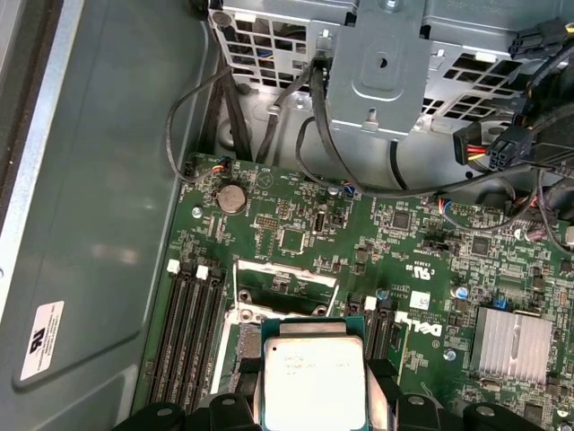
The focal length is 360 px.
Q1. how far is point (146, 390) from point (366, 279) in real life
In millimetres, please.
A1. approx 175 mm

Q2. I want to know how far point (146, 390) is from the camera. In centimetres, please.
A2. Around 25.1 cm.

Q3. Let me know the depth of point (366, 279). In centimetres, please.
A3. I'd say 25.2 cm.

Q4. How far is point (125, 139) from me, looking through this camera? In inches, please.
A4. About 7.1 in.

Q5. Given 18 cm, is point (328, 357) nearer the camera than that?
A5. yes

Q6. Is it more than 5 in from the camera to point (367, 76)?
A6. yes

